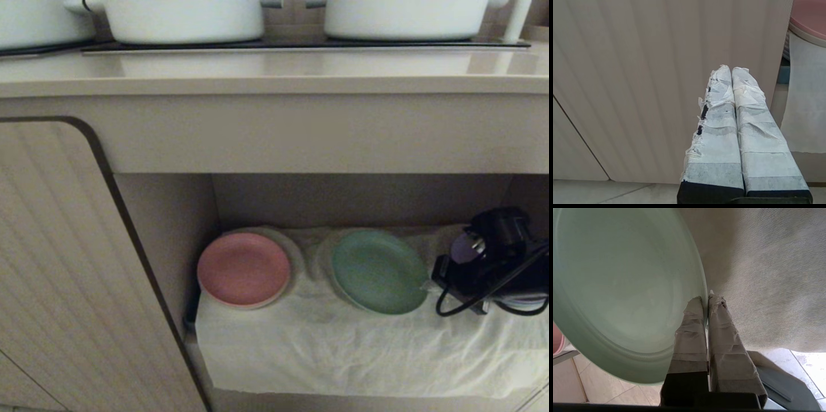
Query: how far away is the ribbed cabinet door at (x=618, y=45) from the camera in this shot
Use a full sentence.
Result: Along the camera's viewing axis, the ribbed cabinet door at (x=618, y=45) is 36.7 cm out.
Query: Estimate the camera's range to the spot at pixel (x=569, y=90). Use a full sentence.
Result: Looking through the camera, the spot at pixel (x=569, y=90) is about 45.1 cm away.
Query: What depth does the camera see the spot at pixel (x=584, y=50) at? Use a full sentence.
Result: From the lens, the spot at pixel (x=584, y=50) is about 38.0 cm away.
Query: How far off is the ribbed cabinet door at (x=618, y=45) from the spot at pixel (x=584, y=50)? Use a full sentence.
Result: The distance separating the spot at pixel (x=584, y=50) and the ribbed cabinet door at (x=618, y=45) is roughly 5.4 cm.
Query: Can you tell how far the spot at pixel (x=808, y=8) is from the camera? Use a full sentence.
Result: The estimated depth of the spot at pixel (x=808, y=8) from the camera is 47.4 cm.
